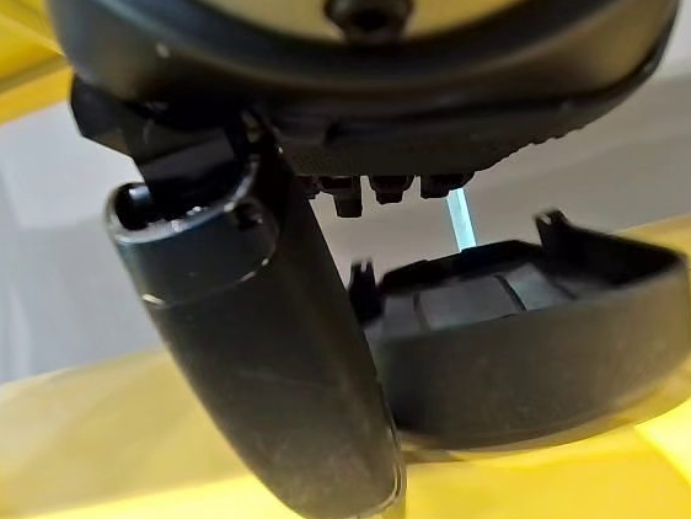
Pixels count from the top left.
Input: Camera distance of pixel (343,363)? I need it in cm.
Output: Pixel (343,363) sits about 7 cm away.
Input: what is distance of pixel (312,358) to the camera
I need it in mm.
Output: Roughly 62 mm.
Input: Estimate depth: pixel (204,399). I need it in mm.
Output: It's roughly 62 mm from the lens.
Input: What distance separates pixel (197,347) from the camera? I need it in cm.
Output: Pixel (197,347) sits about 6 cm away.
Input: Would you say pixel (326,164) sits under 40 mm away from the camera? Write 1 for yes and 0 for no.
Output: 0
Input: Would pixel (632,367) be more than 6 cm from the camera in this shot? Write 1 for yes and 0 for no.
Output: 1
